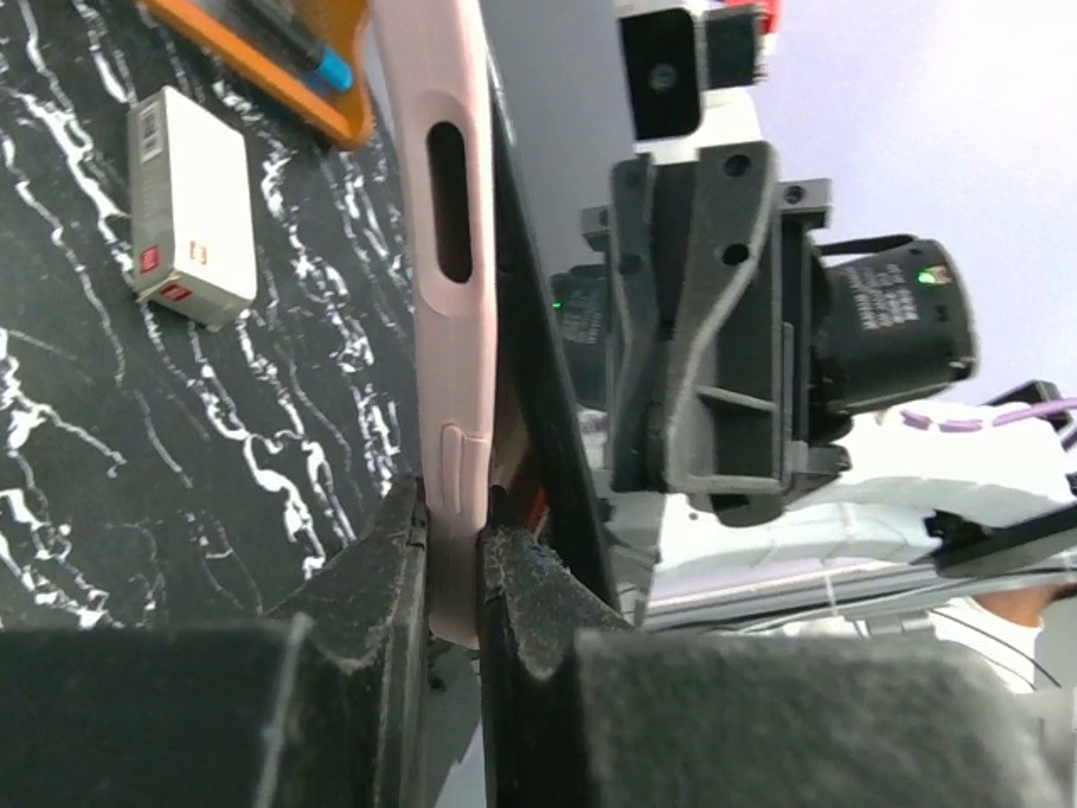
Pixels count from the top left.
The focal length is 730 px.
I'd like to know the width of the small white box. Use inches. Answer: 2.4
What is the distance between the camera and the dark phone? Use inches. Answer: 4.8
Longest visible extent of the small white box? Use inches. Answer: 4.8
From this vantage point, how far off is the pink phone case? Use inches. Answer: 3.8
